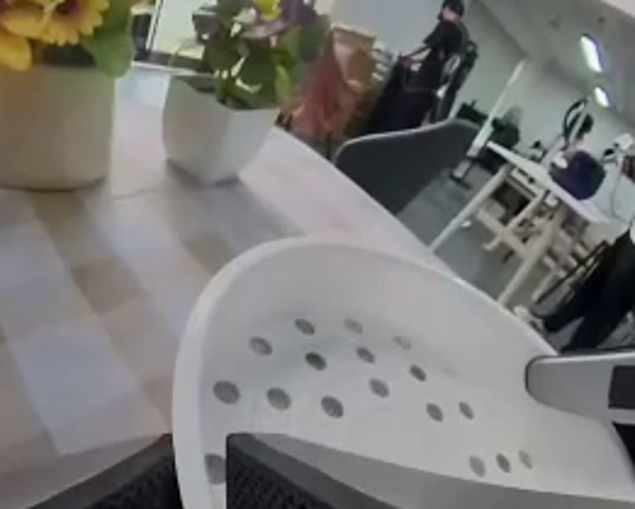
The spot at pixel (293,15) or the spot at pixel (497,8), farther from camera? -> the spot at pixel (497,8)
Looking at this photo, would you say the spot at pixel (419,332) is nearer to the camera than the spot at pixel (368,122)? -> yes
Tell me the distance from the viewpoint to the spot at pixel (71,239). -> 166 millimeters
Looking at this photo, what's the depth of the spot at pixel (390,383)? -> 161 millimeters
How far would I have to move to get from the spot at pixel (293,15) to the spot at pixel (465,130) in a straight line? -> 755 millimeters
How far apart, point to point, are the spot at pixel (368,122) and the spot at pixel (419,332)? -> 3784 millimeters
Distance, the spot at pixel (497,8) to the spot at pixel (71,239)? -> 6658 millimeters
